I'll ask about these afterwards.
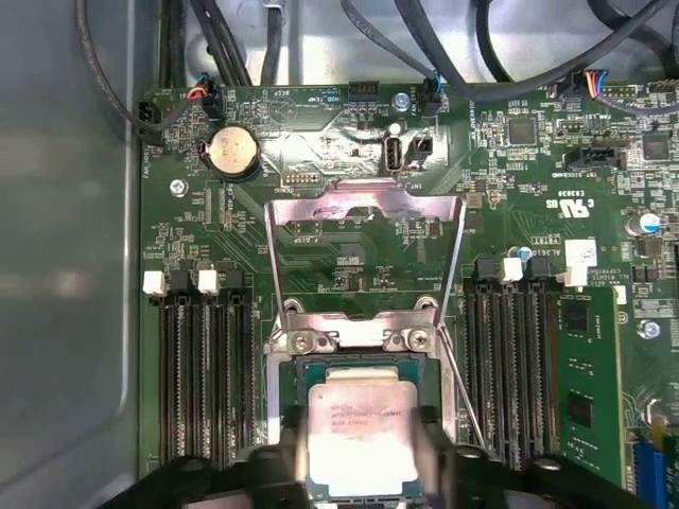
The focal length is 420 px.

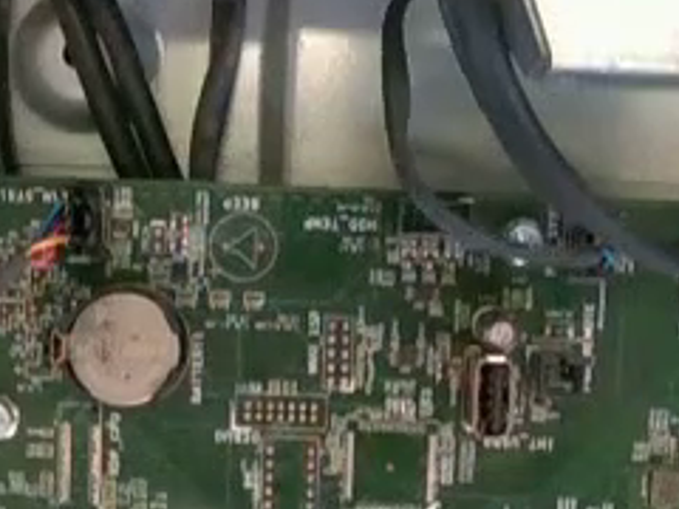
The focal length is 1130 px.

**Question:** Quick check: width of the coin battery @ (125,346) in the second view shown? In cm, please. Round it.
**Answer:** 2 cm

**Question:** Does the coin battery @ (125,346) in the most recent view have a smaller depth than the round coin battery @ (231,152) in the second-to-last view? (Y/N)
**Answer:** N

